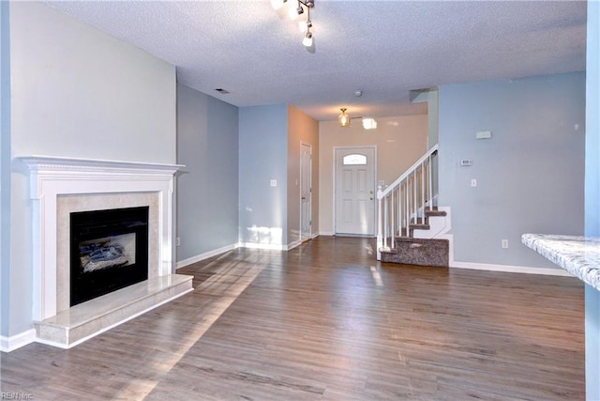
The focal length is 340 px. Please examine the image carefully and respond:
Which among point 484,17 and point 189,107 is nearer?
point 484,17

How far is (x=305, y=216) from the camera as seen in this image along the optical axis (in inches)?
276

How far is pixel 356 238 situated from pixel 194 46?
519 cm

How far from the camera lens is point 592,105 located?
4.24 ft

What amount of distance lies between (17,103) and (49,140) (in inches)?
12.4

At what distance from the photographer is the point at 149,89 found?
11.6 ft

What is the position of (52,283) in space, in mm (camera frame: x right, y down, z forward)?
(-1880, 625, 2594)

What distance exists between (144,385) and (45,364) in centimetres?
76

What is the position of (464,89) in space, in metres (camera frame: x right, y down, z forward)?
(2.26, -1.52, 4.70)

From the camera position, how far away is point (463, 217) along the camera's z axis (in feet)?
15.5

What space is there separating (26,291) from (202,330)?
1.29 m

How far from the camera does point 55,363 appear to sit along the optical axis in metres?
2.17

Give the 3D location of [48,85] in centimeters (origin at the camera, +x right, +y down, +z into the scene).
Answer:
(-191, -87, 260)

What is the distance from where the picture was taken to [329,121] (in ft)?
25.3

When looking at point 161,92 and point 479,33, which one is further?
point 161,92

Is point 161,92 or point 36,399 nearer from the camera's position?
point 36,399

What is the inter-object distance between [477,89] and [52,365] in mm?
5318

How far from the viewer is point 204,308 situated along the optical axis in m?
3.14

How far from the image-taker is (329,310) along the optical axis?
311 centimetres

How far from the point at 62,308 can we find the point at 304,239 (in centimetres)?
464

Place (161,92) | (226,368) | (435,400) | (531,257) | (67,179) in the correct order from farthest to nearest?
(531,257) > (161,92) > (67,179) > (226,368) > (435,400)

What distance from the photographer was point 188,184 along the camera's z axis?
4844 millimetres

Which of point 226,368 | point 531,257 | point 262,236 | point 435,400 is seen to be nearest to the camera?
point 435,400
